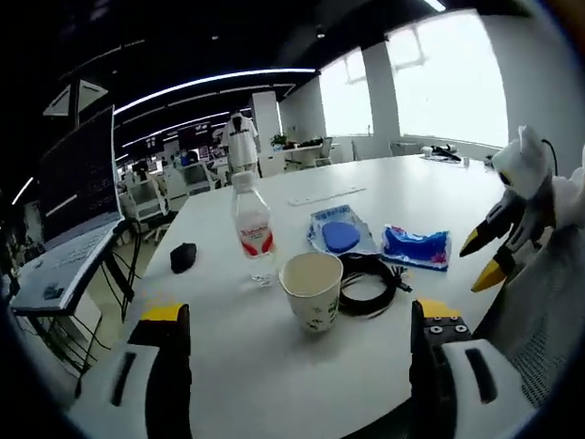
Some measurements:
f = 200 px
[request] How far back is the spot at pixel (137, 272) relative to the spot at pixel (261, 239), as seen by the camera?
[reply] 145 cm
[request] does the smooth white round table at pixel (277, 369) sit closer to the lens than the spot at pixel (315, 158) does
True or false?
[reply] True
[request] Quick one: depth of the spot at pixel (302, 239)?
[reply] 44 cm
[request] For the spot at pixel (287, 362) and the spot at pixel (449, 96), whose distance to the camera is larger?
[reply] The spot at pixel (449, 96)
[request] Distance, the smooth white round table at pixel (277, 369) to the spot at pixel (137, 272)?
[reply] 240 cm
